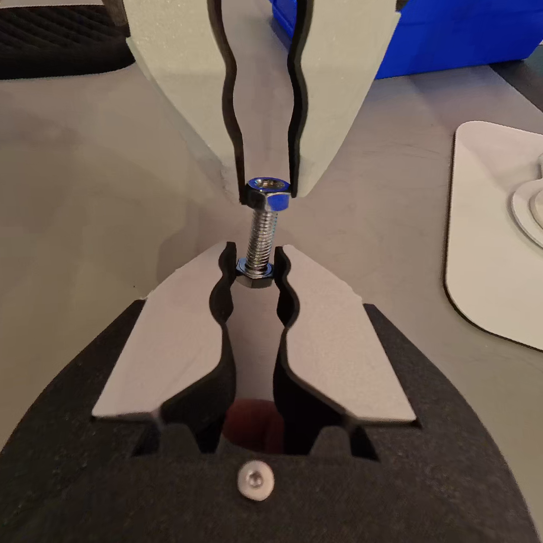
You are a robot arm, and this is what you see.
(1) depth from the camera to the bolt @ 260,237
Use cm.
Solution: Roughly 12 cm.
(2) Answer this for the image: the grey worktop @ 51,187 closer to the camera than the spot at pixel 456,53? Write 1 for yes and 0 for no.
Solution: 1
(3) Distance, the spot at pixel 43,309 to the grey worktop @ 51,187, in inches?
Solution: Roughly 4 in.
